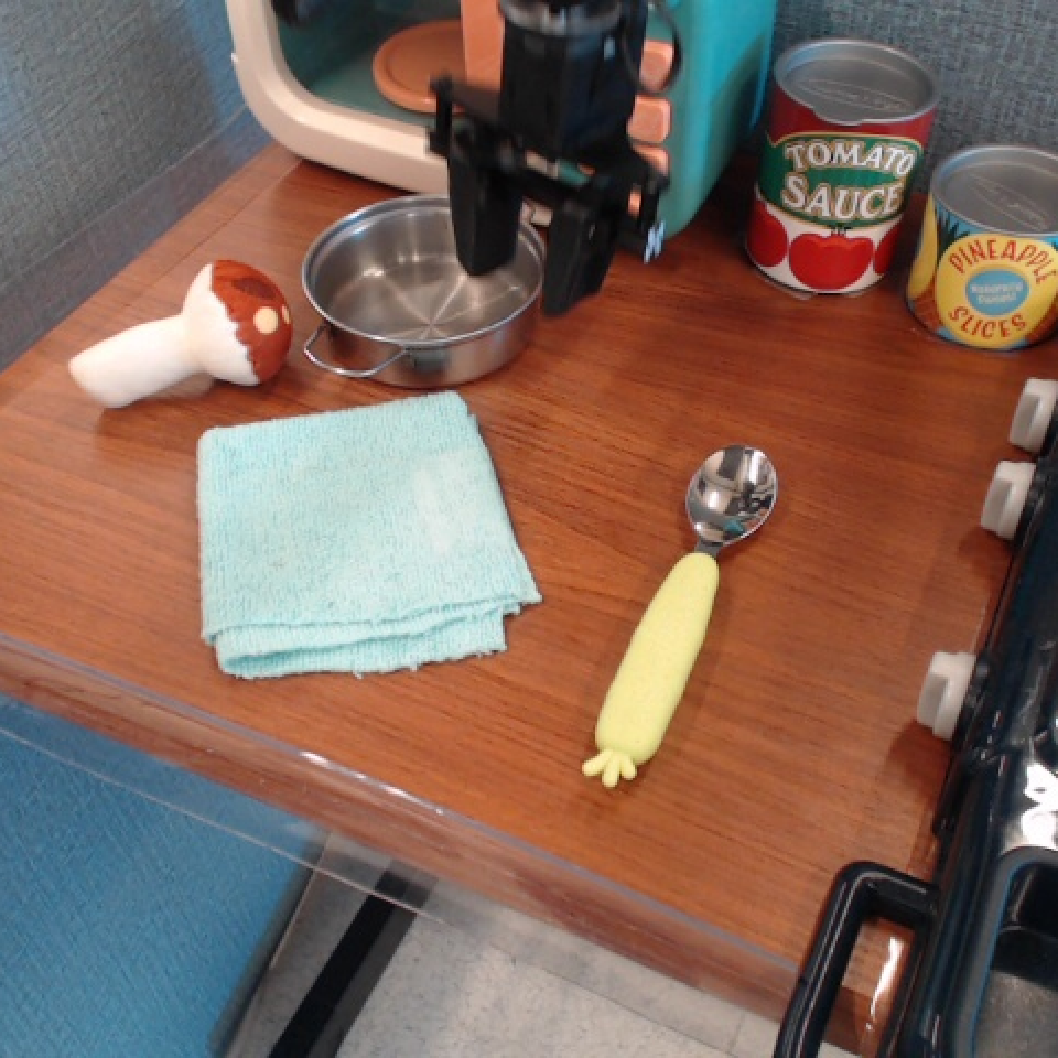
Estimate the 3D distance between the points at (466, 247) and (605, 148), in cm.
7.1
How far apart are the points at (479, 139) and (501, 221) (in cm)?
3.6
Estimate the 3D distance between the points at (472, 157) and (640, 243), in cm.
7.1
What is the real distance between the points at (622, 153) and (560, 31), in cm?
5.2
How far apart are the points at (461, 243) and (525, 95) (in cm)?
7.1
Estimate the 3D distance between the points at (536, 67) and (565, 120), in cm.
1.9
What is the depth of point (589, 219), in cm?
46.0
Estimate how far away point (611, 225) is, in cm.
46.6
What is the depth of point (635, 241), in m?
0.463
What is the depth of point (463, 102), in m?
0.476
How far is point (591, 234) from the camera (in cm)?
46.5
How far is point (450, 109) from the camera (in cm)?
49.0
